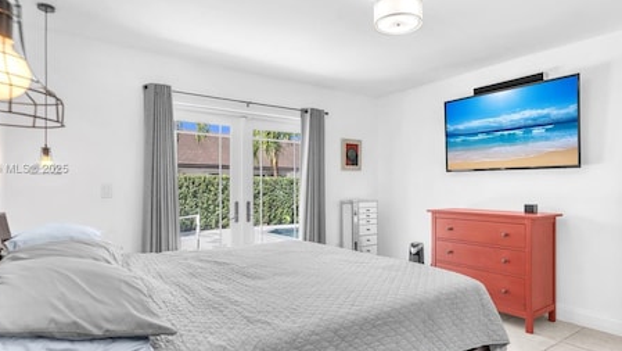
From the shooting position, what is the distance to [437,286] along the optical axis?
1.98 meters

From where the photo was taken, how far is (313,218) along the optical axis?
4676 millimetres

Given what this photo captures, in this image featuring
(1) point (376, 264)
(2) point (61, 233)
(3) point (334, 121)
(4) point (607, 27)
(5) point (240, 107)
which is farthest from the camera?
(3) point (334, 121)

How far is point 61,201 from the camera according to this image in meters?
3.35

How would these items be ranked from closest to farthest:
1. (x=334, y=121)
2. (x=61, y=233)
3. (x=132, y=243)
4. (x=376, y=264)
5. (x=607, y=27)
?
1. (x=61, y=233)
2. (x=376, y=264)
3. (x=607, y=27)
4. (x=132, y=243)
5. (x=334, y=121)

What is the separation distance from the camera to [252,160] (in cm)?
453

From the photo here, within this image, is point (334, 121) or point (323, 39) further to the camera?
point (334, 121)

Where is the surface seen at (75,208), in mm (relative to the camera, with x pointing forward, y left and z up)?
(3405, 1986, -279)

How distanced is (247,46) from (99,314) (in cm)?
282

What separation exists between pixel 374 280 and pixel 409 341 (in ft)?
1.46

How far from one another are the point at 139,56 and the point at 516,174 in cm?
386

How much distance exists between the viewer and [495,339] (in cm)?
201

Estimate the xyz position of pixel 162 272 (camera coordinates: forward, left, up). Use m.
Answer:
(2.30, 0.85, -0.56)

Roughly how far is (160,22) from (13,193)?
1.78 m

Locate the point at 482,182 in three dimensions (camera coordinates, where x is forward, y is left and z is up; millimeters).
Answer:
(4096, -1883, -74)

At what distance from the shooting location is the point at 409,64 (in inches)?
158

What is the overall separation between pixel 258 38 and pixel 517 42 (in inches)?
90.4

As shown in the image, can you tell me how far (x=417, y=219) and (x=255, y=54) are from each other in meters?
2.85

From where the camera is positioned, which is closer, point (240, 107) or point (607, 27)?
point (607, 27)

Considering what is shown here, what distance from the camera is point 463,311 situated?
1.95 metres

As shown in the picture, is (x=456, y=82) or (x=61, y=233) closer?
(x=61, y=233)

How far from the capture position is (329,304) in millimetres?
1694

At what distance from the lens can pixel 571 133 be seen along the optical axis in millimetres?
3275
